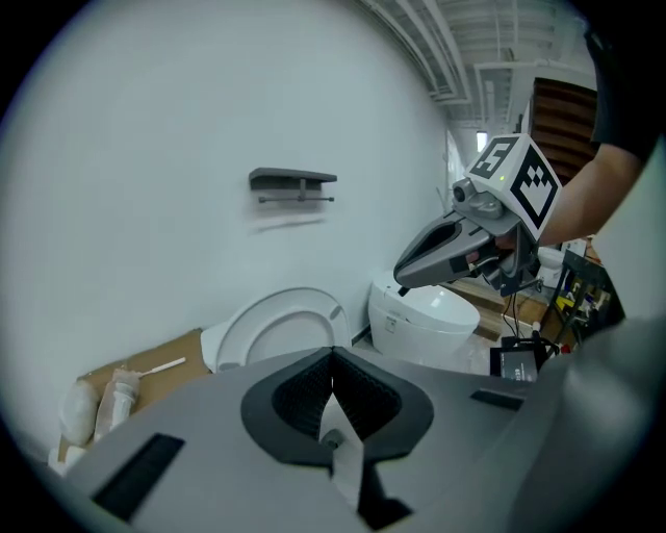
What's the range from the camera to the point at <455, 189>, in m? 0.141 m, roughly.
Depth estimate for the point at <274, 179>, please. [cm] Maybe 47.1 cm.
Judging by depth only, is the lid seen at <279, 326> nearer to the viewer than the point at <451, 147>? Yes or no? Yes.
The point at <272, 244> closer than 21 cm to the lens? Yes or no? No.
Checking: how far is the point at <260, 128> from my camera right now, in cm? About 38.5 cm.
